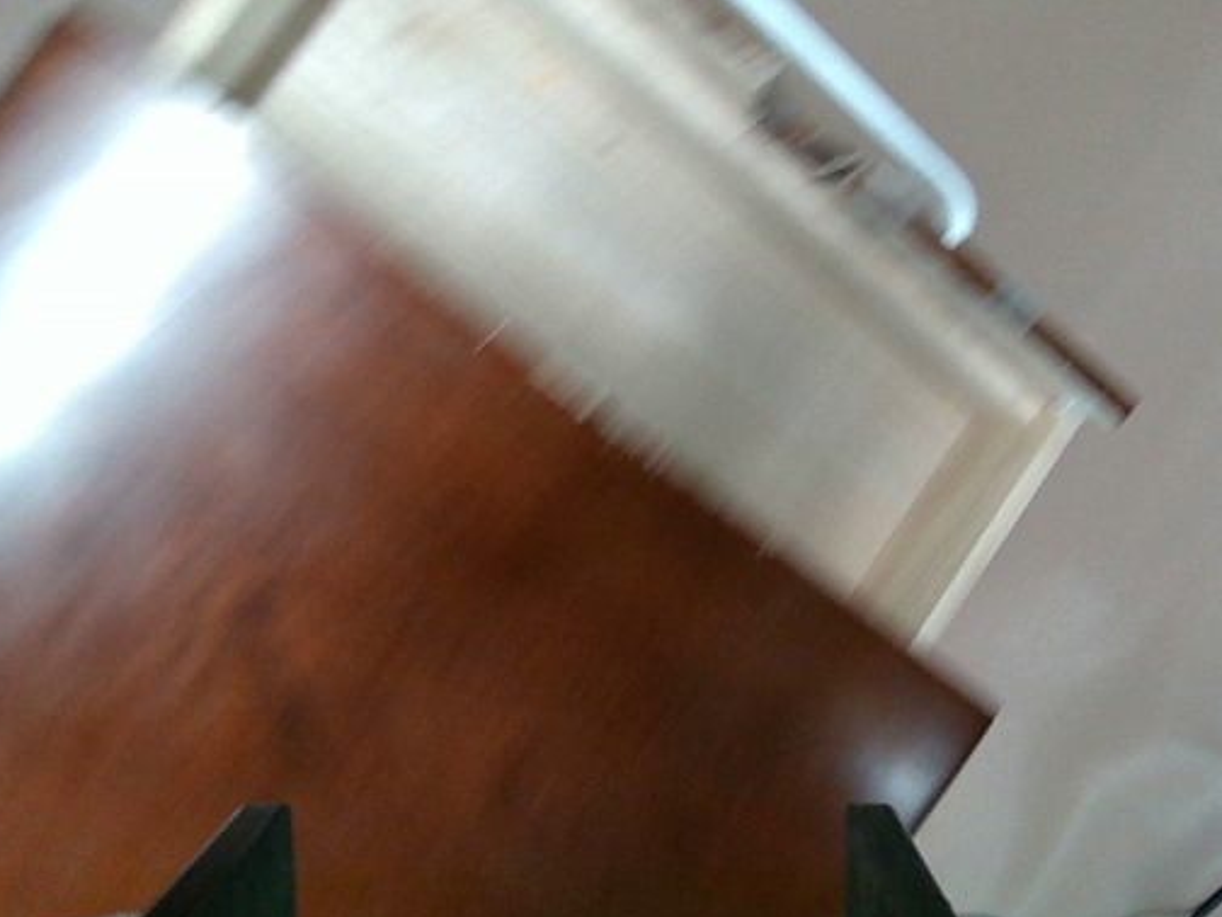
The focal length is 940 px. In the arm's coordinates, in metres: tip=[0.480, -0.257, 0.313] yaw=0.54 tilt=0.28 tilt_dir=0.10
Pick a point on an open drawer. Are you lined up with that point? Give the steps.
Open drawer: pixel (670, 319)
Going straight down, the gripper lands at: (493, 614)
Gap right in the image ≈ 0.082 m
Gap up in the image ≈ 0.078 m
Image right, in the arm's axes = (cos(yaw), sin(yaw)) = (cos(0.54), sin(0.54)) = (0.858, 0.514)
Image up, in the arm's axes = (-sin(yaw), cos(yaw)) = (-0.514, 0.858)
Move = gap right × image right + gap up × image up = 0.082 × (0.858, 0.514) + 0.078 × (-0.514, 0.858) = (0.030, 0.109) m
New position = tip + move = (0.480, -0.257) + (0.030, 0.109) = (0.510, -0.148) m
Distance to move = √(0.030² + 0.109²) = 0.113 m
Lined up (within 0.02 m)? 0.113 ≥ 0.02, so no
